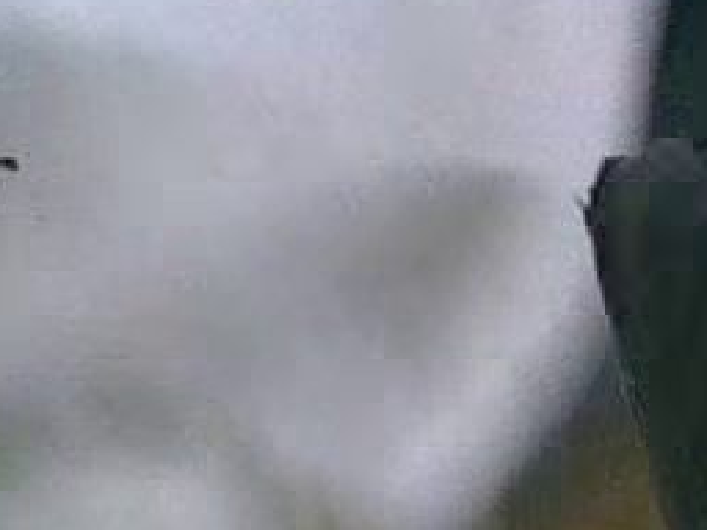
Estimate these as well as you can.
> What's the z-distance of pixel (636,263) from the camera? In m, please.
The depth is 0.102 meters.
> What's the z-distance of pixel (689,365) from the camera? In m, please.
The depth is 0.093 meters.
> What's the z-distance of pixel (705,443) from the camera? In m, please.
The depth is 0.091 meters.
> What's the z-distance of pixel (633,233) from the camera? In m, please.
The depth is 0.103 meters.
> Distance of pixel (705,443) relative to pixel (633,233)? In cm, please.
It's about 2.0 centimeters.
